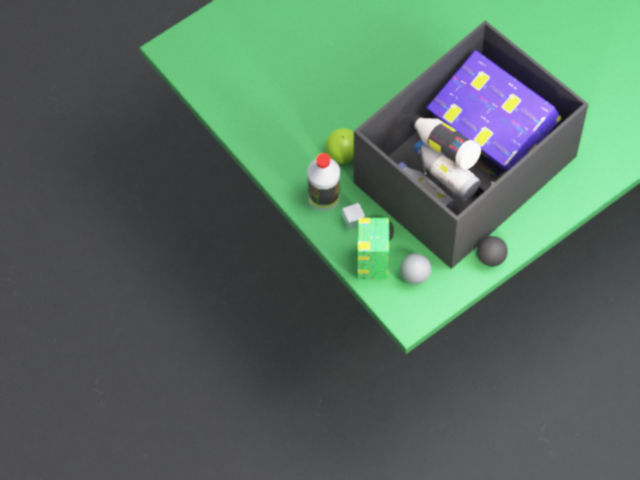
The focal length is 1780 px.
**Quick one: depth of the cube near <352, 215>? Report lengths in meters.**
3.85m, roughly.

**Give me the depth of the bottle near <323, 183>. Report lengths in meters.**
Roughly 3.79m from the viewpoint.

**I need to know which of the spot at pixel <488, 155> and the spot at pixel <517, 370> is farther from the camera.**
The spot at pixel <517, 370>, it's more distant.

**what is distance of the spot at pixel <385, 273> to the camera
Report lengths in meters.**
The depth is 3.79m.

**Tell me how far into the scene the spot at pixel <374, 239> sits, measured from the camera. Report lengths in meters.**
Approximately 3.71m.

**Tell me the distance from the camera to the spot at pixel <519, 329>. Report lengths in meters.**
Looks like 4.46m.

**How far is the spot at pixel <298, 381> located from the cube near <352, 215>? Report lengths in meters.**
Roughly 0.70m.

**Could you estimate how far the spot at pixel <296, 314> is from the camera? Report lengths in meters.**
I'd say 4.49m.

